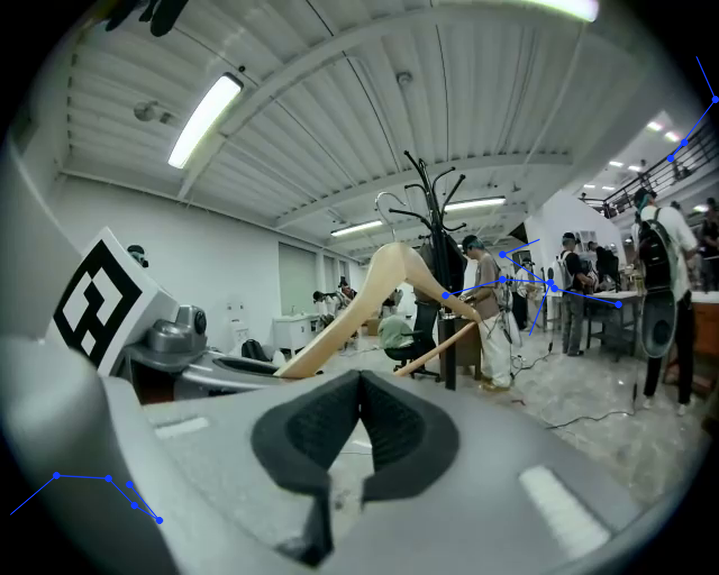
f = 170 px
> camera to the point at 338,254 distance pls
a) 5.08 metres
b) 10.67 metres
a) 5.08 metres
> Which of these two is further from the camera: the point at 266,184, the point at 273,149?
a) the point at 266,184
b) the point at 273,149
a) the point at 266,184
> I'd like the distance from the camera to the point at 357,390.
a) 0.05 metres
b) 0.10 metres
b) 0.10 metres
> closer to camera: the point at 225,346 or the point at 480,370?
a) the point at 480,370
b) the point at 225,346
a) the point at 480,370
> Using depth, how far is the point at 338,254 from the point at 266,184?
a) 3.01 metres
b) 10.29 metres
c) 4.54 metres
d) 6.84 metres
a) 3.01 metres
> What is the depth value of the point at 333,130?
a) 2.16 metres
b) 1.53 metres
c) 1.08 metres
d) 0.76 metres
b) 1.53 metres
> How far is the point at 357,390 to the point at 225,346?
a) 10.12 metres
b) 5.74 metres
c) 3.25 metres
c) 3.25 metres
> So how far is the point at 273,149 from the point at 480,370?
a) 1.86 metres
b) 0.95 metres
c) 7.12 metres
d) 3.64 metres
d) 3.64 metres
